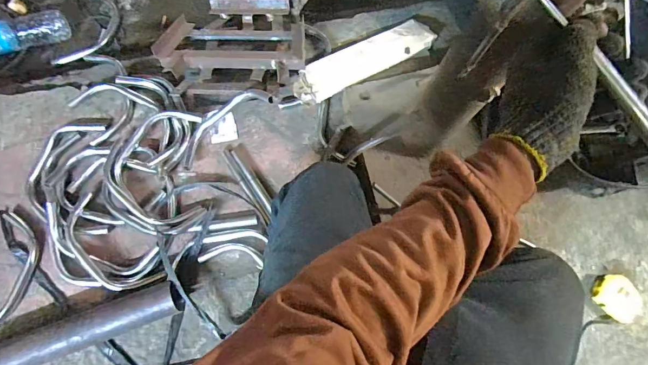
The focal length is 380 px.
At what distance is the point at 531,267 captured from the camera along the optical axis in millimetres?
548

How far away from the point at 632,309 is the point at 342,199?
587 mm

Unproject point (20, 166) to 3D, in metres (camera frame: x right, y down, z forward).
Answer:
(-0.648, -0.036, 0.813)

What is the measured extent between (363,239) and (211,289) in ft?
1.692

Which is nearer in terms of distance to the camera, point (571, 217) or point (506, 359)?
point (506, 359)

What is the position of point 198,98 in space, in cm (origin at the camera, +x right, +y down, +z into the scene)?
(-27.6, -18.6, 83.3)

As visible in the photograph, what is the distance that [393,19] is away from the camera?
0.941 meters

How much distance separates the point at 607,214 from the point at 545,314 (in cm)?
39.4

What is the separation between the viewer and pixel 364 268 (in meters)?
0.291

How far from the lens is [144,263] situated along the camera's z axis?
72.8 cm

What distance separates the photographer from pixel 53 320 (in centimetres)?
71.2

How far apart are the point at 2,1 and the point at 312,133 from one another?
1.002 meters

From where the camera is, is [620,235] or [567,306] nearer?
[567,306]

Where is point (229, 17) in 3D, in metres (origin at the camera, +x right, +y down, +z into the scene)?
(-0.232, -0.406, 0.918)

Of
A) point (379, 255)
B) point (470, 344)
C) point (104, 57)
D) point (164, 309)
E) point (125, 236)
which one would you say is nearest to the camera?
point (379, 255)

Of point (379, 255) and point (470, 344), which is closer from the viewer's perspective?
point (379, 255)

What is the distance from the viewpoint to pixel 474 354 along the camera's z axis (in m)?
0.478

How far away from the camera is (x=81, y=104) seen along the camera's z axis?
811 mm

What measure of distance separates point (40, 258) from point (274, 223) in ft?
1.570

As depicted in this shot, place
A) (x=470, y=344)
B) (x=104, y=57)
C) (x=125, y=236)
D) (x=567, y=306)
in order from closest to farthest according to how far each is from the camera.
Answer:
(x=470, y=344) → (x=567, y=306) → (x=125, y=236) → (x=104, y=57)

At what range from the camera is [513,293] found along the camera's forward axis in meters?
0.524

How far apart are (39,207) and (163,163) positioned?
9.71 inches

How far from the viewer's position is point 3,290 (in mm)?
733
